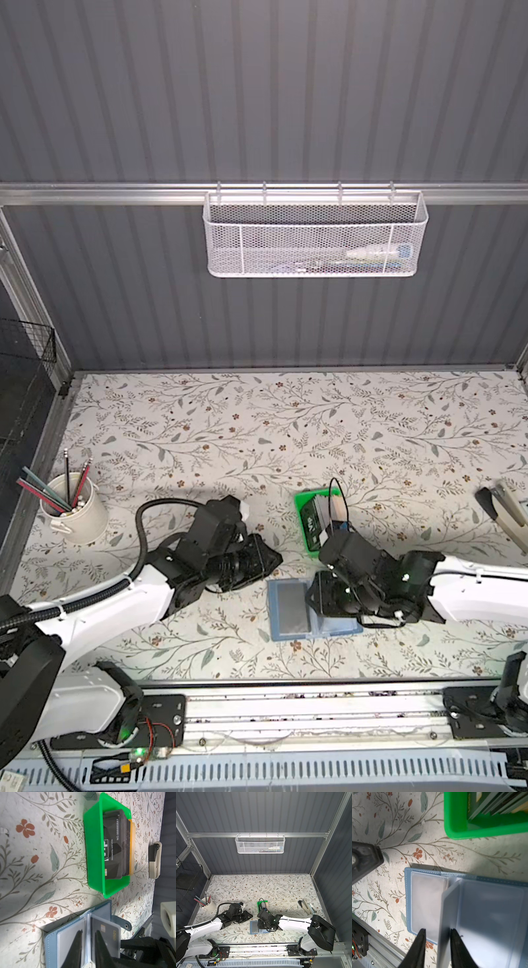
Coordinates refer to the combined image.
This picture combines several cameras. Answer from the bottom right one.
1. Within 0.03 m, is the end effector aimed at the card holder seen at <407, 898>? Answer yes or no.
No.
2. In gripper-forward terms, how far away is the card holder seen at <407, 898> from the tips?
0.064 m.
